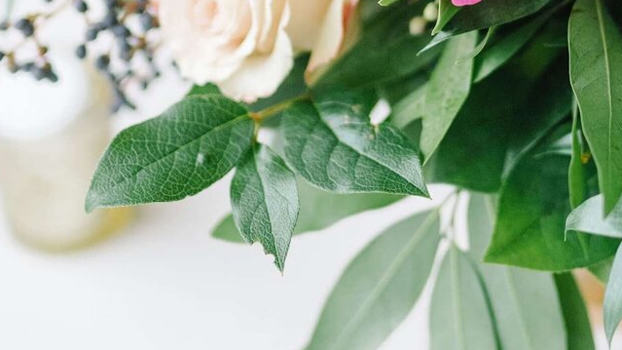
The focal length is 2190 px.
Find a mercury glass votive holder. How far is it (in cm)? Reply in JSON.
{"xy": [50, 154], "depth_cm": 73.4}
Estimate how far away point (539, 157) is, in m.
0.626
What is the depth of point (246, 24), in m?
0.603
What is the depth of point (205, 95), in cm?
60.8
